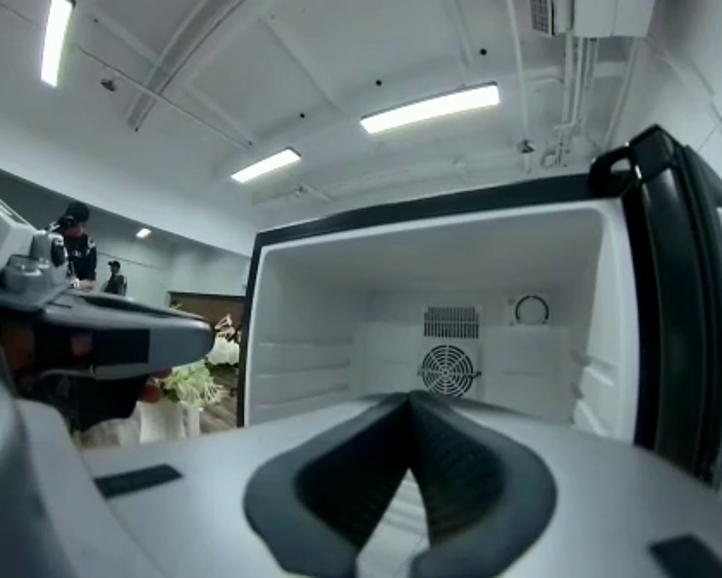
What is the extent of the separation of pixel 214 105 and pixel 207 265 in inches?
128.19

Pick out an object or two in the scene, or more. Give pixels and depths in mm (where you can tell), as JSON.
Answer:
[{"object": "fridge door", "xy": [688, 319]}, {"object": "fan", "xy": [449, 368], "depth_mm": 364}]

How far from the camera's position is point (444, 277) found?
32.5 centimetres

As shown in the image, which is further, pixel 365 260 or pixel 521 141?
pixel 521 141

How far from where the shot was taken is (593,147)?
1.888 m

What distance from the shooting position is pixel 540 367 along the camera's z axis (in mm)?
287

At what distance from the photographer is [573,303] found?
24.1 centimetres

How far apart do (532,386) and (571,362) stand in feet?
0.216

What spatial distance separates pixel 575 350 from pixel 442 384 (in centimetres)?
19.4

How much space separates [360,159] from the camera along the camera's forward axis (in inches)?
124.45

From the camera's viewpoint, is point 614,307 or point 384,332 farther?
point 384,332

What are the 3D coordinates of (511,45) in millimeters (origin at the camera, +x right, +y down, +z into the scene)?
(1188, -2070, 1393)

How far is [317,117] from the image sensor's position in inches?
107.10

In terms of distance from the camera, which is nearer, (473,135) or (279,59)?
(279,59)

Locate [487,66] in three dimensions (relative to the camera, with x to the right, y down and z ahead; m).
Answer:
(1.069, -2.028, 1.663)

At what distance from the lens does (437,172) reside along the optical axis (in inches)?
120.51

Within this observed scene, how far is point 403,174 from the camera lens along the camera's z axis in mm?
3222

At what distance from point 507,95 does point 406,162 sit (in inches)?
59.29
